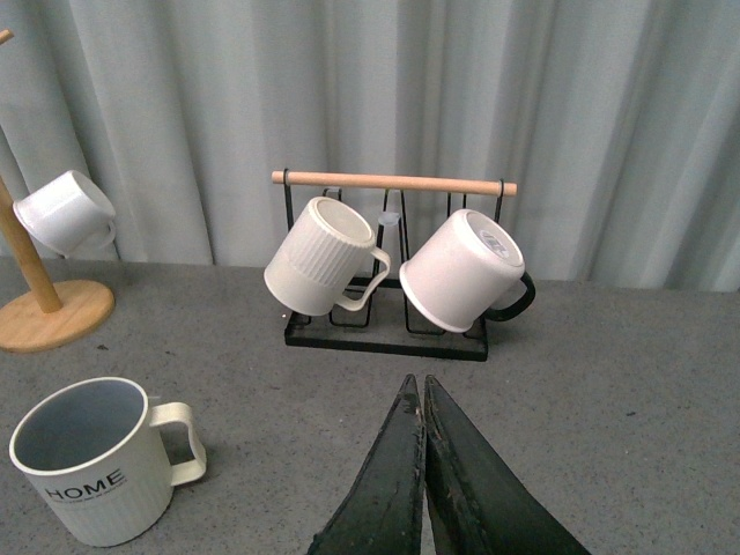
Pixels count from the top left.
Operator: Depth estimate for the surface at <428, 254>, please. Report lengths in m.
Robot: Approximately 0.434 m.
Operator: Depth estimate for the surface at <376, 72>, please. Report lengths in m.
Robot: Approximately 0.515 m.
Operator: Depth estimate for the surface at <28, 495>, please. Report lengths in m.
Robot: Approximately 0.362 m.
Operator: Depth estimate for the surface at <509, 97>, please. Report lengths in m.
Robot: Approximately 0.529 m.
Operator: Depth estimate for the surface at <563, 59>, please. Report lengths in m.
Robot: Approximately 0.522 m.
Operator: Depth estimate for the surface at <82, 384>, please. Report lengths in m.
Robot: Approximately 0.329 m.
